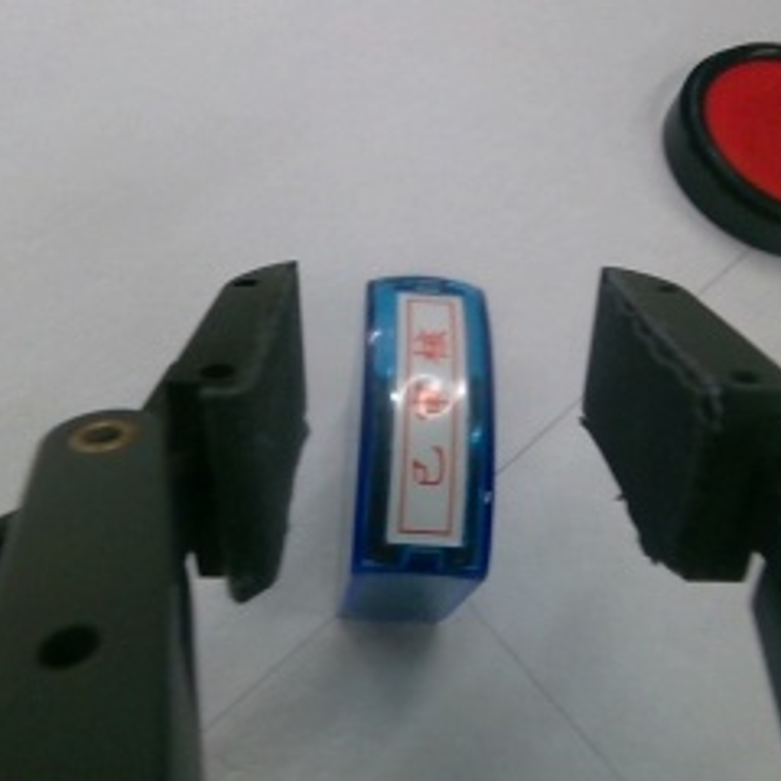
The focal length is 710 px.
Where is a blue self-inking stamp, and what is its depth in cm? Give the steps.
Pixel: (427, 476)
Edges: (362, 445), (492, 456)
Apparent size = sqrt((492 - 362)^2 + (456 - 445)^2) = 130 px
Real size: about 1.8 cm
Distance = focal length * real size / apparent size = 710 * 1.8 / 130 = 9.8 cm
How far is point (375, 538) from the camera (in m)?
0.096
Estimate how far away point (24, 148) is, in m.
0.175
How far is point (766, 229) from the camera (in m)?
0.185
